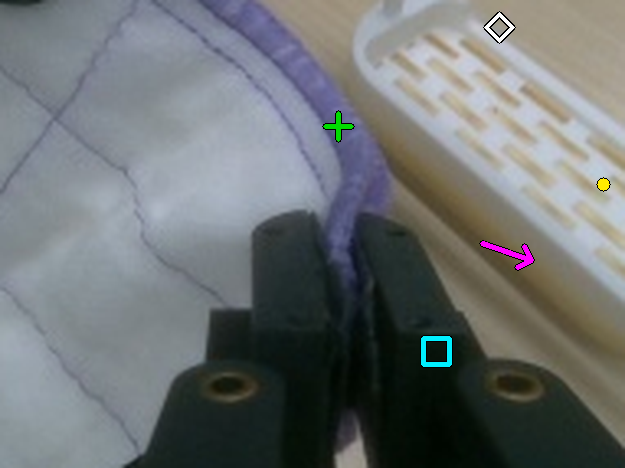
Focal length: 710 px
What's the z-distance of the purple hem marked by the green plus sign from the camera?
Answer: 116 millimetres
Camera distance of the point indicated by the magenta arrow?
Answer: 235 millimetres
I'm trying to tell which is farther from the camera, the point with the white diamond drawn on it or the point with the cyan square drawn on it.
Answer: The point with the white diamond drawn on it
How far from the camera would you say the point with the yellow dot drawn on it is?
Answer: 252 millimetres
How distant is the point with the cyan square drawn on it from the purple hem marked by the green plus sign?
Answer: 51 millimetres
